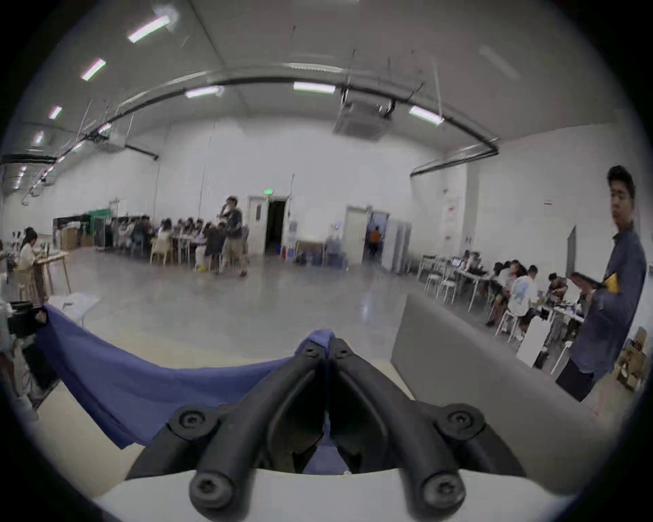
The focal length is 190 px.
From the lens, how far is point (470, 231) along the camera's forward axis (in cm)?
616.0

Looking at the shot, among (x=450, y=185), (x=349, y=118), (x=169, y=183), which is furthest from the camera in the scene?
(x=450, y=185)

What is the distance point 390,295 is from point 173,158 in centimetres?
914.4

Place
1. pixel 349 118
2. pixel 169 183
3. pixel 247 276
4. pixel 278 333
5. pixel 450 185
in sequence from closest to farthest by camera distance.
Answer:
pixel 278 333 → pixel 349 118 → pixel 247 276 → pixel 169 183 → pixel 450 185

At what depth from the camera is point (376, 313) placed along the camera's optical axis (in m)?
3.32

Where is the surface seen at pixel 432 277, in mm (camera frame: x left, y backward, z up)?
(-2793, -4630, -425)

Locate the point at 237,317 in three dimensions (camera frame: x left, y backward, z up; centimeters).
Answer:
(126.9, -250.0, -80.0)

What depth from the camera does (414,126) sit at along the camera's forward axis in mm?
5482

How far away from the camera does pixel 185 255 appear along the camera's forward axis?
4543mm

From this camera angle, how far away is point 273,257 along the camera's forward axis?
6.77 m

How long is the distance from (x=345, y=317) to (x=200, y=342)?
7.139ft

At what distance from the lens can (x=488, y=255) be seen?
18.057 ft

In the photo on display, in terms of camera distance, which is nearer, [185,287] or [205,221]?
[185,287]

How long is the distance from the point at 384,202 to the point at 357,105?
4.66 meters

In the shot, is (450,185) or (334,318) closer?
(334,318)

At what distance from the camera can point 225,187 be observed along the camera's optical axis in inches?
241.23

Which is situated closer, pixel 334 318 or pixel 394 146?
pixel 334 318

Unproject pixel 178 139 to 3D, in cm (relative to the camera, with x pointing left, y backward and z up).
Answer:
(603.4, -528.9, 494.9)

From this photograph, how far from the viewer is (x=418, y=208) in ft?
23.56

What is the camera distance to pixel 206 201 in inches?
239.92

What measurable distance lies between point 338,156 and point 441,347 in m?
7.15

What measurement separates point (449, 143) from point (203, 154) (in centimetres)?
970.6

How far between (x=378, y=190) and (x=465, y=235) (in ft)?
12.55
